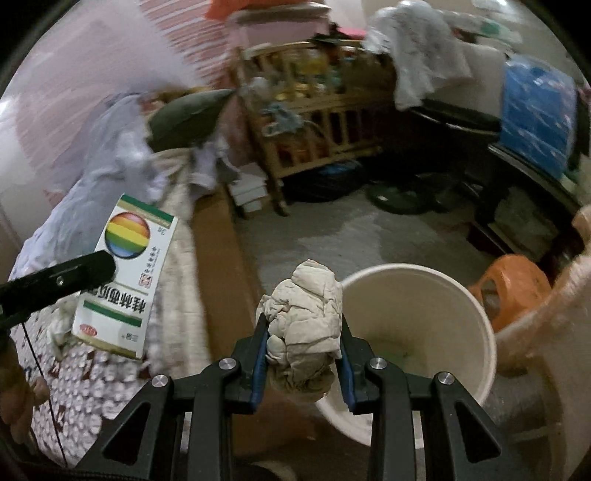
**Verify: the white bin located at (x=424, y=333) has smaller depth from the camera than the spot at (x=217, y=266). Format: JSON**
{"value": false}

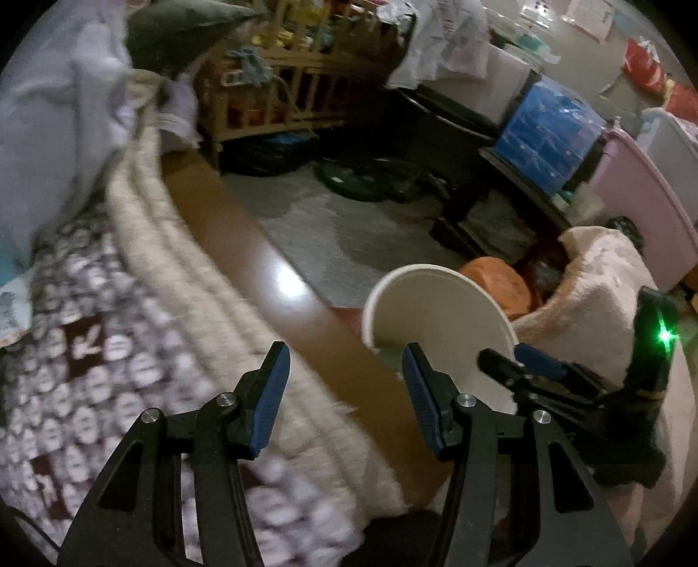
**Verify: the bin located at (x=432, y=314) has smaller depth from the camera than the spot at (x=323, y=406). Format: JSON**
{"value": false}

